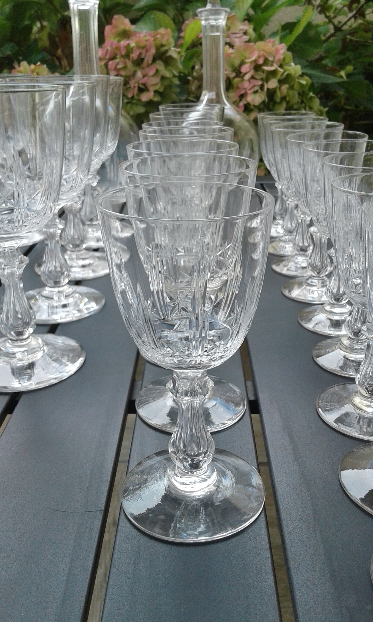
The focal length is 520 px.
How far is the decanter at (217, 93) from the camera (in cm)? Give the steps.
Endpoints: (208, 0), (242, 156)
Real size ≈ 23.6 cm
Size in the image = √((242 − 208)² + (156 − 0)²) = 160 px
Depth = focal length × real size / size in the image = 520 × 23.6 / 160 = 76.7 cm
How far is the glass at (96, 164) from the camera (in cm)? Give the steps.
Endpoints: (111, 76), (91, 248)
Real size ≈ 19.4 cm
Size in the image = √((111 − 91)² + (248 − 76)²) = 173 px
Depth = focal length × real size / size in the image = 520 × 19.4 / 173 = 58.3 cm
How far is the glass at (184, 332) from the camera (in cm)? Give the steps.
Endpoints: (173, 182), (162, 539)
Real size ≈ 15.4 cm
Size in the image = √((173 − 162)² + (539 − 182)²) = 357 px
Depth = focal length × real size / size in the image = 520 × 15.4 / 357 = 22.4 cm
